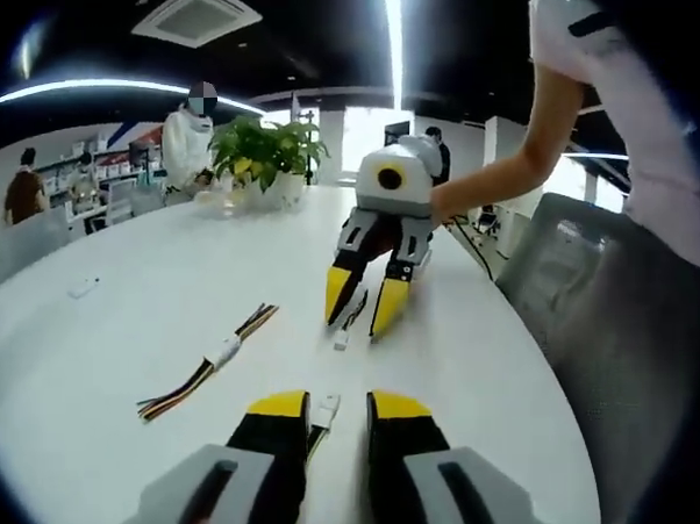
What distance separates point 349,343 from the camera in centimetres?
18.8

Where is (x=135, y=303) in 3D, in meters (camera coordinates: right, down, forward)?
(-0.244, 0.043, 0.196)

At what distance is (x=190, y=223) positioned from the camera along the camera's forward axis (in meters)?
0.573

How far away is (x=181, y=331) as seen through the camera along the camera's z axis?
172 millimetres

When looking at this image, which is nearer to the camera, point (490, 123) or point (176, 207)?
point (176, 207)

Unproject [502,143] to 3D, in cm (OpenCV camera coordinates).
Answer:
(305.8, -242.5, 379.1)

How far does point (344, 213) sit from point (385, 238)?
502 mm

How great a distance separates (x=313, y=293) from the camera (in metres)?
0.260

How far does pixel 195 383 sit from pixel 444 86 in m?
4.957

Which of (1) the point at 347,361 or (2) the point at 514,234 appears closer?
(1) the point at 347,361

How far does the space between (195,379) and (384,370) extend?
0.436ft

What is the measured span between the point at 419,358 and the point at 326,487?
11.9cm

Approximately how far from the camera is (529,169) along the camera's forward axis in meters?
0.293

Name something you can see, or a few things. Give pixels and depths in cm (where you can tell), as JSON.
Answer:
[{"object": "spare cable", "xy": [205, 364]}, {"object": "table", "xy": [112, 338]}, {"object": "potted plant", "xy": [265, 152], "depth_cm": 62.6}]

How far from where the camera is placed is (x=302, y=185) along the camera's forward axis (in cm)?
73.7

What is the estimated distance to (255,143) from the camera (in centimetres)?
61.1

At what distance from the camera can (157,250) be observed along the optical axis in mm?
363

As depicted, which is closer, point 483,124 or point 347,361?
point 347,361
